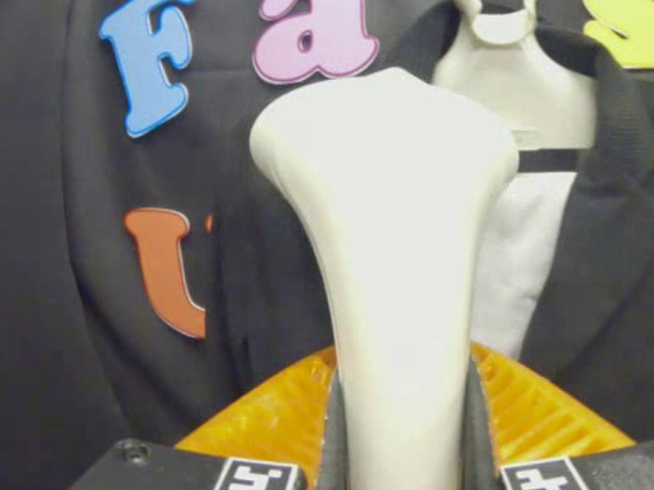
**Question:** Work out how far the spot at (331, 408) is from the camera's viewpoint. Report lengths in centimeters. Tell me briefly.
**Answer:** The depth is 11 cm.

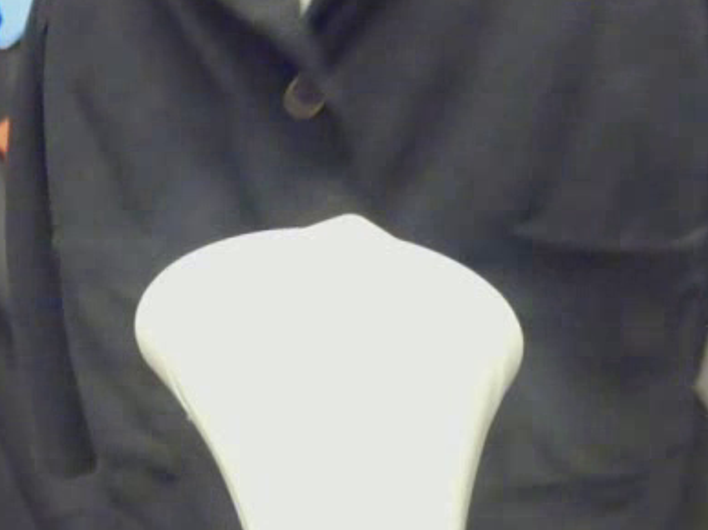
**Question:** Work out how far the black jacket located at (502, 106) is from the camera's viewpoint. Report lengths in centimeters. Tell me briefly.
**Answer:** The depth is 25 cm.

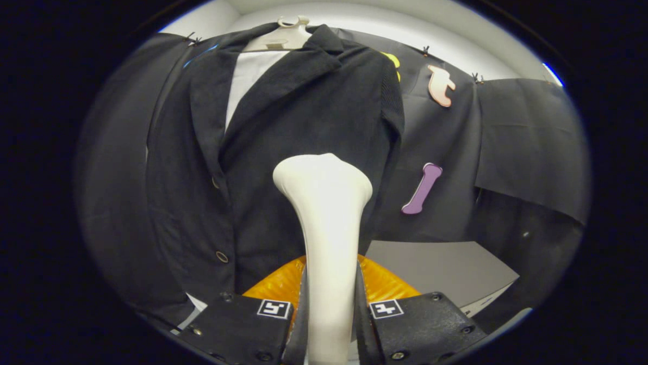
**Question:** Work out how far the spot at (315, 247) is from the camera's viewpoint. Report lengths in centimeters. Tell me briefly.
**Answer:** The depth is 12 cm.

